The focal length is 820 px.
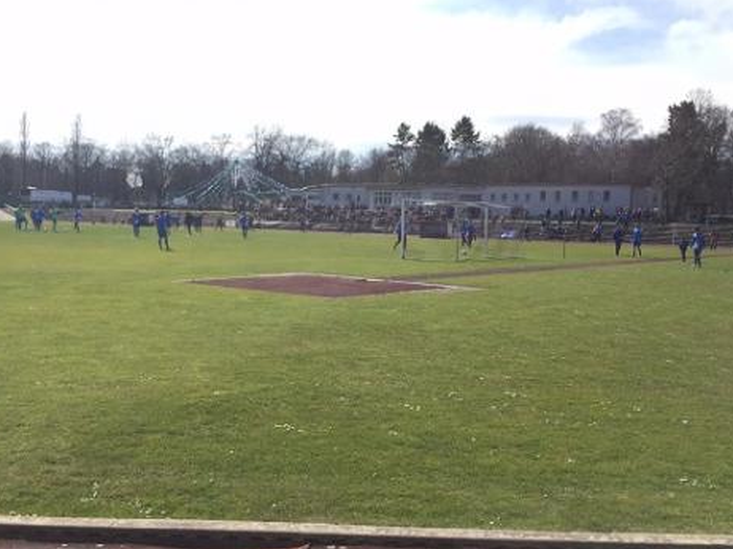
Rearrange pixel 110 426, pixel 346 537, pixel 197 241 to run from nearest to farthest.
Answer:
1. pixel 346 537
2. pixel 110 426
3. pixel 197 241

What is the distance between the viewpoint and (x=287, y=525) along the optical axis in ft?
16.1

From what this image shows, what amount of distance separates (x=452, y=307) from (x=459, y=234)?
20.4 m

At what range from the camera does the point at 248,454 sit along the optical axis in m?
6.29

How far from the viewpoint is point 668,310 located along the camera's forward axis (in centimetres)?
1674

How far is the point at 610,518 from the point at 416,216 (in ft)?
221

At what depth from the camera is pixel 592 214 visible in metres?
68.7

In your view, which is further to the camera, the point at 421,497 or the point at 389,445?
the point at 389,445

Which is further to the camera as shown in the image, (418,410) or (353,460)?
(418,410)

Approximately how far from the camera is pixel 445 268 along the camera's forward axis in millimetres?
27633

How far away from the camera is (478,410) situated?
25.7 feet

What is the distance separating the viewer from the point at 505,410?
7.88m

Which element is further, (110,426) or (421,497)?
(110,426)

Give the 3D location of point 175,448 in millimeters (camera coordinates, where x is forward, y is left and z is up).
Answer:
(6400, 1495, -1358)

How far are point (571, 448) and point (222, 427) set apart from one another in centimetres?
291

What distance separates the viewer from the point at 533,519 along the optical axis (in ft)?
17.0

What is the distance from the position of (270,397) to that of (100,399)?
162 centimetres

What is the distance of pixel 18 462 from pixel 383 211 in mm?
73076

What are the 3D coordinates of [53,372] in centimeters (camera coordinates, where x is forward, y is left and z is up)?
(899, 345, -108)

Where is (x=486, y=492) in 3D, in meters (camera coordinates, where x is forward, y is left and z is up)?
(5.64, -0.82, -1.49)

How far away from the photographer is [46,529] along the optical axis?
15.7 feet

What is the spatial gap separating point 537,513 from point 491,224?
169 feet

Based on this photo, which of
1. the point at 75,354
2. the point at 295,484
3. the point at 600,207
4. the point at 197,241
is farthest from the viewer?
the point at 600,207
